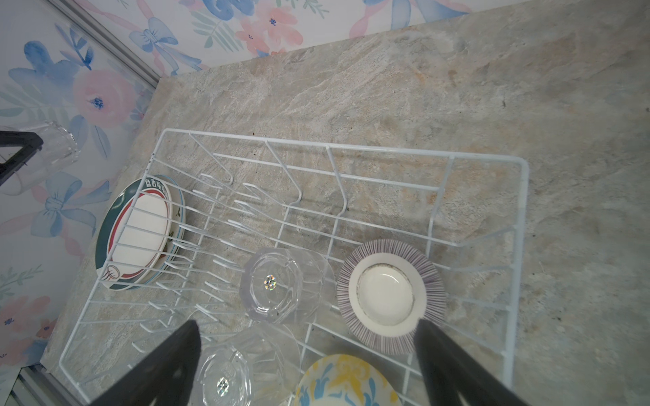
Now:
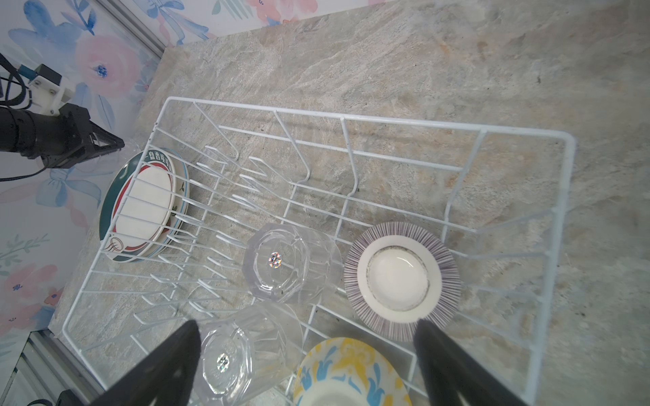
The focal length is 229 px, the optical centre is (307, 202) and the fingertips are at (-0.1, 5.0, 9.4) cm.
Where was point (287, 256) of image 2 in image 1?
[282, 278]
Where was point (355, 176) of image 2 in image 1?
[344, 196]
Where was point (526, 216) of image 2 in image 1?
[501, 229]
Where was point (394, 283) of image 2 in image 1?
[382, 298]
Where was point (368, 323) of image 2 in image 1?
[361, 339]
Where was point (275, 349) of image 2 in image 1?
[273, 370]
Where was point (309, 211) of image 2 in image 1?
[302, 231]
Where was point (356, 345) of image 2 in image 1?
[352, 361]
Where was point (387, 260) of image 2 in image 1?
[375, 277]
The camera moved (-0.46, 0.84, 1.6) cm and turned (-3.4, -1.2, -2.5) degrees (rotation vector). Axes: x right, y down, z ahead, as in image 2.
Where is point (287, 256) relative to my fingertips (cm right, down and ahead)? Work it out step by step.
In image 1: (282, 278)
Lens distortion: small
Corrected for the turn = (282, 278) rotated by (3.4, 1.2, 2.5) degrees = (284, 262)
Disparity in y = 262 - 256 = 6 px, too small to triangulate
Depth ~ 20.5 cm
Right of the camera ~ -1.8 cm
Down from the camera ~ 4.5 cm
Offset = (right, down, depth) - fingertips = (-1.8, 4.5, 20.5) - (-0.1, 5.0, 9.4) = (-1.7, -0.5, 11.1) cm
Between the fingers? no
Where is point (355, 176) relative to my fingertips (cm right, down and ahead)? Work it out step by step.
In image 1: (344, 196)
Lens distortion: small
Corrected for the turn = (344, 196) rotated by (3.4, 1.2, 2.5) degrees = (350, 184)
Disparity in y = 184 - 176 = 8 px, too small to triangulate
Depth ~ 30.2 cm
Right of the camera ~ 6.4 cm
Down from the camera ~ -3.2 cm
Offset = (right, down, depth) - fingertips = (6.4, -3.2, 30.2) - (-0.1, 5.0, 9.4) = (6.5, -8.2, 20.8) cm
Between the fingers? no
